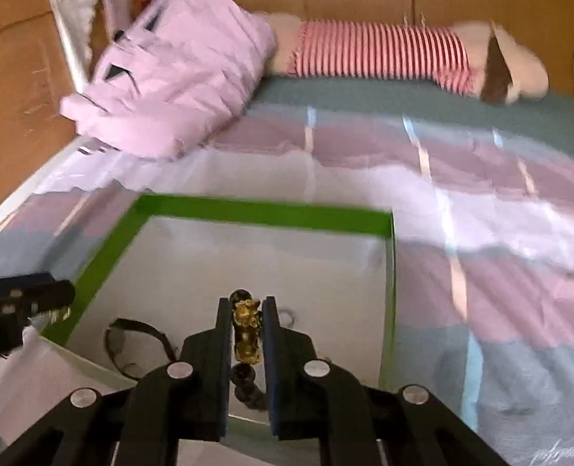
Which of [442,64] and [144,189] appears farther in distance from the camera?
[442,64]

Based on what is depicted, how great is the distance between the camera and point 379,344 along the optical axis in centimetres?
26.6

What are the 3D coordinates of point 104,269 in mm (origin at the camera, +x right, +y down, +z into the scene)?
(-185, 38, 289)

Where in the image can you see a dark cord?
(128, 336)

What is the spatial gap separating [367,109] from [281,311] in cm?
52.0

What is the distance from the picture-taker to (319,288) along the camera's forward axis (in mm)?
318

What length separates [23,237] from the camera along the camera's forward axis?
0.41 m

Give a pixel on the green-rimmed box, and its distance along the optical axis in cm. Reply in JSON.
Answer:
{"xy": [269, 212], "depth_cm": 31.8}

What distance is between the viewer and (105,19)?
2.002ft

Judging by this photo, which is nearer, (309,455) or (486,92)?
(309,455)

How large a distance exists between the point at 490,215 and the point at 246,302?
1.274ft

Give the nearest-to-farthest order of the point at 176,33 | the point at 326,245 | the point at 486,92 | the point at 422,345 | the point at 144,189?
1. the point at 422,345
2. the point at 326,245
3. the point at 144,189
4. the point at 176,33
5. the point at 486,92

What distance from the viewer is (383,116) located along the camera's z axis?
618mm

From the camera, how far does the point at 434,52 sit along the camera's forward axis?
734mm

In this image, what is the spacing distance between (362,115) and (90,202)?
53.2 cm

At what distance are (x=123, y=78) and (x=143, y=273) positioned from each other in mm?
461

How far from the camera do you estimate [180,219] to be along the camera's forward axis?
1.158 feet

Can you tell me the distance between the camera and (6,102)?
1.380ft

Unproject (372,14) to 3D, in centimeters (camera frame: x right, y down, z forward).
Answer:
(31.6, -74.0, 89.2)
